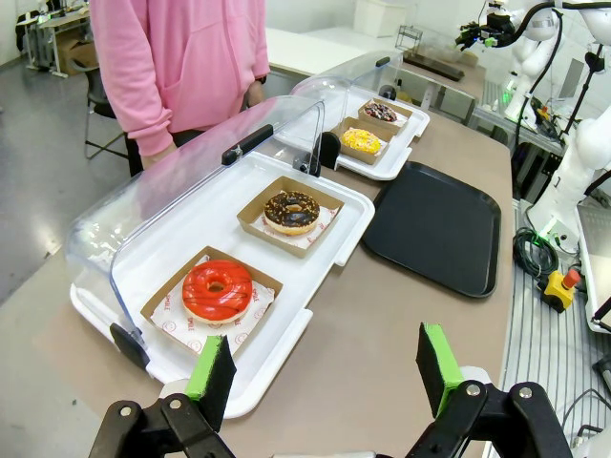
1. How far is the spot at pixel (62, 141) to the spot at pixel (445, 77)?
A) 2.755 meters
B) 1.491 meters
A) 2.755 meters
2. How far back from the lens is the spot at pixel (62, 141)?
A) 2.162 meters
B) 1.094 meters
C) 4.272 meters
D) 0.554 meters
A) 2.162 meters
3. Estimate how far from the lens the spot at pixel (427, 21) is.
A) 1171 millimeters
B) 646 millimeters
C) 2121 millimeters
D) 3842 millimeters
C) 2121 millimeters
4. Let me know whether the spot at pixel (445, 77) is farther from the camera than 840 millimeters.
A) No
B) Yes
B) Yes
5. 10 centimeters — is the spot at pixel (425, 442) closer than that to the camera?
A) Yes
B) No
A) Yes
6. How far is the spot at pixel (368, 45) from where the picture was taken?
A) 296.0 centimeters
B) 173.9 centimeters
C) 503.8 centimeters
B) 173.9 centimeters
